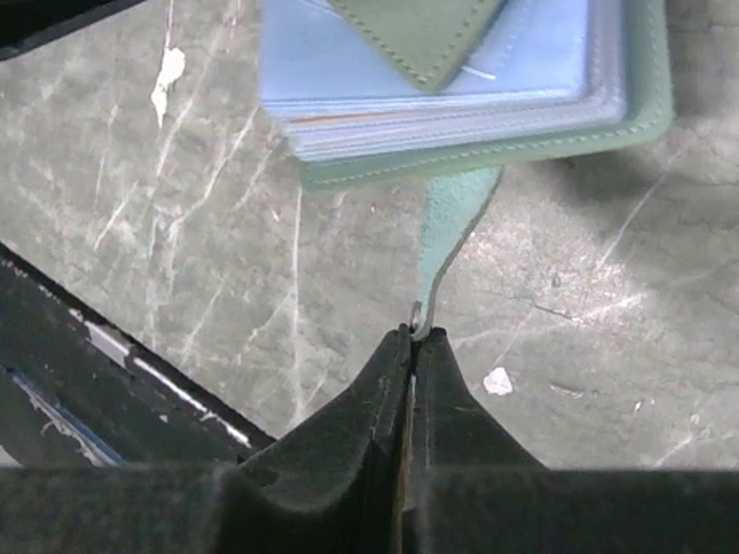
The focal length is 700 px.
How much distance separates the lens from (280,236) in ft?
0.858

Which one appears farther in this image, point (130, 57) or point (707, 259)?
point (130, 57)

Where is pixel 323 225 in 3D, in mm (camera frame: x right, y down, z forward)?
(-15, -18, 246)

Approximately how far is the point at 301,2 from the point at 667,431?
0.496ft

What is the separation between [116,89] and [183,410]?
14.2 centimetres

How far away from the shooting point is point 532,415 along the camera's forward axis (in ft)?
0.686

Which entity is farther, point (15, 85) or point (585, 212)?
point (15, 85)

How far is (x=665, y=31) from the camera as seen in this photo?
15.1cm

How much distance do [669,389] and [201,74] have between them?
20.0cm

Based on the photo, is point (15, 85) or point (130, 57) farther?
point (15, 85)

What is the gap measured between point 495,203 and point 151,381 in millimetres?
201

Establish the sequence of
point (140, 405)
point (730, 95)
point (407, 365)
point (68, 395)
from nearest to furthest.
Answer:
1. point (407, 365)
2. point (730, 95)
3. point (140, 405)
4. point (68, 395)

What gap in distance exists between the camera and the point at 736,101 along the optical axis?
0.511 ft

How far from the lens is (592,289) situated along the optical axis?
188mm

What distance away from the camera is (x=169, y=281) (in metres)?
0.309

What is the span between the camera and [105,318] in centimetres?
35.1

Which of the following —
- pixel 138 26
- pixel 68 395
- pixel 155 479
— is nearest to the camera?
pixel 155 479

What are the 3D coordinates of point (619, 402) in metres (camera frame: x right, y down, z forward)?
(0.070, 0.035, 0.190)

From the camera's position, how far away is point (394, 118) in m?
0.172

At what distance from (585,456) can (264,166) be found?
15.0cm

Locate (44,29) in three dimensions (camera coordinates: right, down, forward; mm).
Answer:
(-72, -55, 161)

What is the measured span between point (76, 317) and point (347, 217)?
0.189 metres

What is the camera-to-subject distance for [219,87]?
26.5 cm
